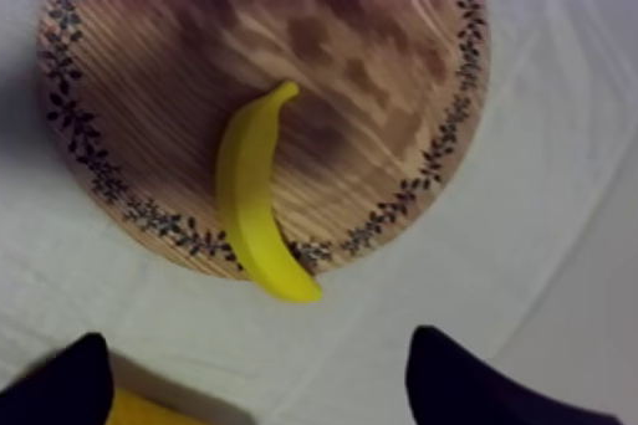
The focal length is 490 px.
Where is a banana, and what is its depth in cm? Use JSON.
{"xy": [275, 270], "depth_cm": 29.3}
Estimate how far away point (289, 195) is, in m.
0.32
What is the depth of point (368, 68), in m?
0.30
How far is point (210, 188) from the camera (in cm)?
30.1
